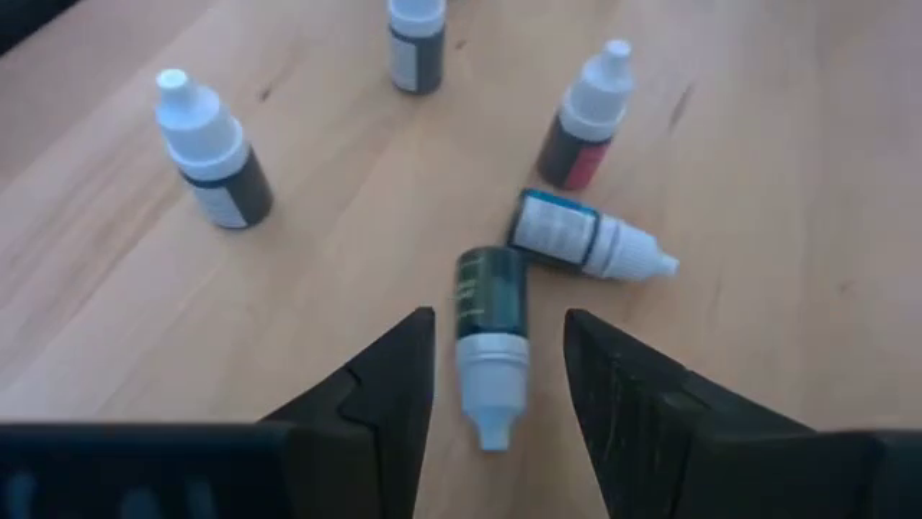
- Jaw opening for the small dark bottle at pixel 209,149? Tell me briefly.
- 1.6 cm
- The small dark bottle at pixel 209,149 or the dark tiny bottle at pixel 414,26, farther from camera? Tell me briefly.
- The dark tiny bottle.
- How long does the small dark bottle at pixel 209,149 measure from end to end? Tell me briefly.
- I make the small dark bottle at pixel 209,149 about 4.5 cm.
